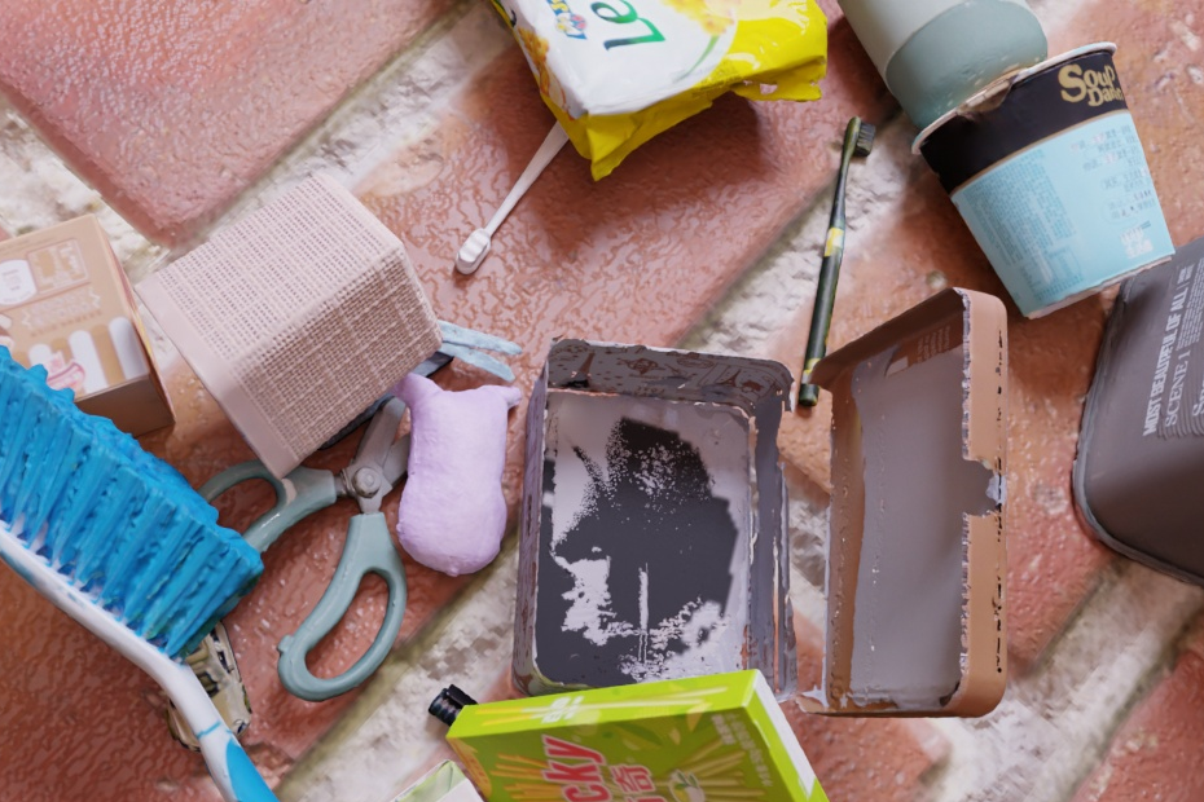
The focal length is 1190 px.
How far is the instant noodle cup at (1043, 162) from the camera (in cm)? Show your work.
Endpoints: (1008, 79), (1101, 291)
Physical span: about 12.8 cm
Span in pixels = sqrt((1101 - 1008)^2 + (291 - 79)^2) = 232 px
Depth = focal length * physical span / span in pixels = 1190 * 12.8 / 232 = 65.7 cm
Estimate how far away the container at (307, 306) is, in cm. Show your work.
Endpoints: (203, 386), (399, 239)
Physical span: about 11.9 cm
Span in pixels = sqrt((399 - 203)^2 + (386 - 239)^2) = 245 px
Depth = focal length * physical span / span in pixels = 1190 * 11.9 / 245 = 57.8 cm
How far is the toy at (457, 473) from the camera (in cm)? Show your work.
Endpoints: (477, 387), (453, 576)
Physical span: about 10.0 cm
Span in pixels = sqrt((477 - 453)^2 + (576 - 387)^2) = 191 px
Depth = focal length * physical span / span in pixels = 1190 * 10.0 / 191 = 62.3 cm
